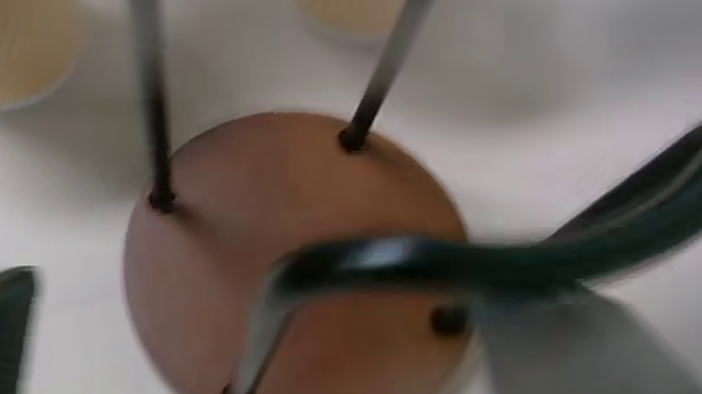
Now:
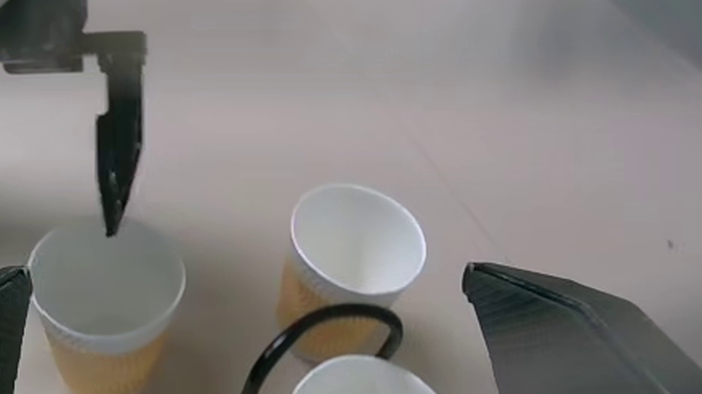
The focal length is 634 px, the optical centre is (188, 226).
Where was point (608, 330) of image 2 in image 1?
on the gripper
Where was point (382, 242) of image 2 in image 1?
out of view
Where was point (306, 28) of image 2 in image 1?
out of view
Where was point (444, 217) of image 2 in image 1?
out of view
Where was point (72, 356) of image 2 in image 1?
out of view
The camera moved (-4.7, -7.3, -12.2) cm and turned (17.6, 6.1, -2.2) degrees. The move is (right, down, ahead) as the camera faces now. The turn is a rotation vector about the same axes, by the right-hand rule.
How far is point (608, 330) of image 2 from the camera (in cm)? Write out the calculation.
Match in image 1: it moves with the camera, so can't triangulate
Depth ≈ 7.2 cm
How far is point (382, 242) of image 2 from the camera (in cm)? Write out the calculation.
Match in image 1: out of view, so can't triangulate
Depth ≈ 35.1 cm
